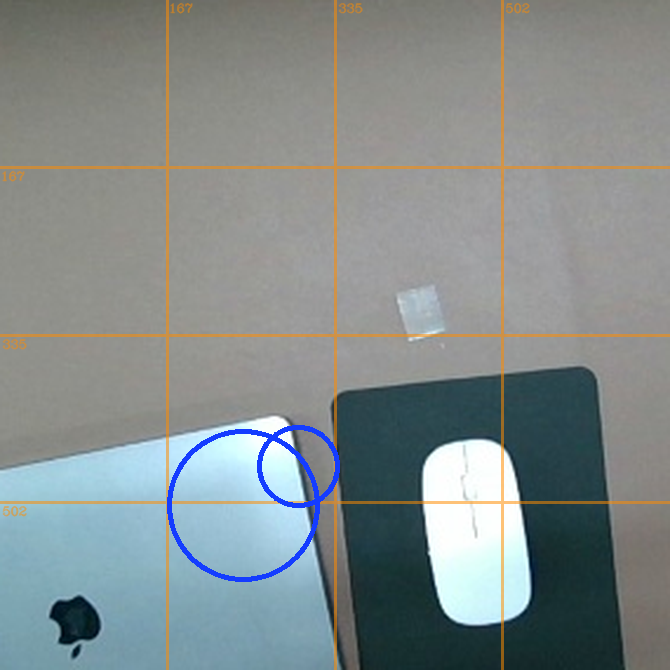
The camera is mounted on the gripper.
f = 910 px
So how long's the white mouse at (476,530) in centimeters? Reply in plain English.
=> Estimated 11.2cm.
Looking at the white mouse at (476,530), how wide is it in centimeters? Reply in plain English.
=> Something like 5.7cm.
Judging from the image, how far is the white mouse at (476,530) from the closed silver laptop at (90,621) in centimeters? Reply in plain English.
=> That's roughly 24.4cm.
